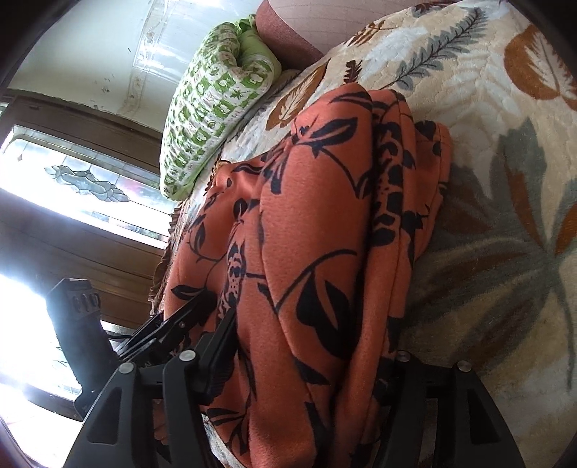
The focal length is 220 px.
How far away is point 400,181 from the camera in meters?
0.084

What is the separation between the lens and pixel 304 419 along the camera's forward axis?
65 mm

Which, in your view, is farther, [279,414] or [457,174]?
[457,174]

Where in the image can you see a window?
[72, 179]

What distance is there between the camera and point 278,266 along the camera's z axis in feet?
0.257

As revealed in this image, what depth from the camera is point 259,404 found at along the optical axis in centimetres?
7.0

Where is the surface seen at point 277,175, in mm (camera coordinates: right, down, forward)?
(-6, -35, 94)

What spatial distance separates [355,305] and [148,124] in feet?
4.415

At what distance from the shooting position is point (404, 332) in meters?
0.101

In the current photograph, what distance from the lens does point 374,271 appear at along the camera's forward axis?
7.7cm

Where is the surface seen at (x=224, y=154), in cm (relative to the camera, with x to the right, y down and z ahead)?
(-15.4, -22.3, 45.2)

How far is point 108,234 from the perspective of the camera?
0.773 metres

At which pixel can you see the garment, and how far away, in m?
(317,223), 0.078 m

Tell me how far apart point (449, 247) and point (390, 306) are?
56mm

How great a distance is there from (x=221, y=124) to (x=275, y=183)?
0.423 meters

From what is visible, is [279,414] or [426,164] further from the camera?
[426,164]

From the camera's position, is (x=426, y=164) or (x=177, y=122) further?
(x=177, y=122)

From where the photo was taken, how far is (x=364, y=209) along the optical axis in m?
0.082

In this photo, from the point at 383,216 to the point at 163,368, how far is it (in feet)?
0.351
